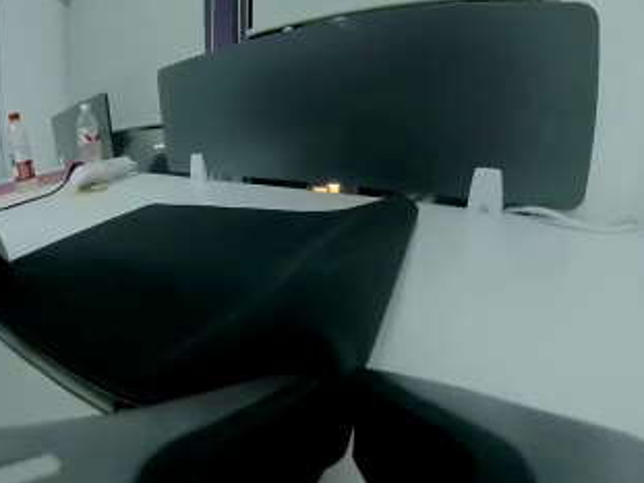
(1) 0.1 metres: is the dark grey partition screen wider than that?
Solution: Yes
